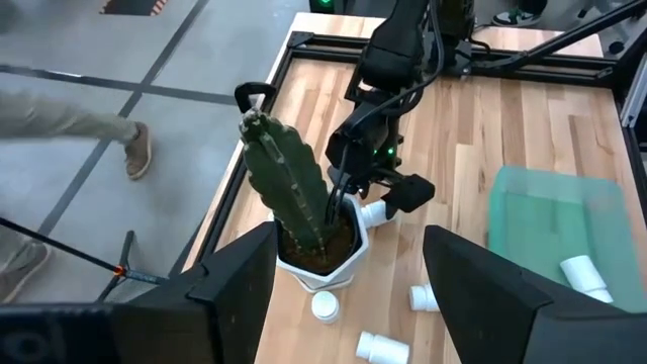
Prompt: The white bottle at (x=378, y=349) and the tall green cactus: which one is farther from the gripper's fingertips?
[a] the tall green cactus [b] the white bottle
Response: b

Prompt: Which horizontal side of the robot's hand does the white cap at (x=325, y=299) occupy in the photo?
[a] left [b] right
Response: a

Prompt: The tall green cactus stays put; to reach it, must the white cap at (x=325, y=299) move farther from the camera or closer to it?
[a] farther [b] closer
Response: b

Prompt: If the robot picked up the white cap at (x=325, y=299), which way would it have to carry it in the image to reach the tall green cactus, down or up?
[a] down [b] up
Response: b

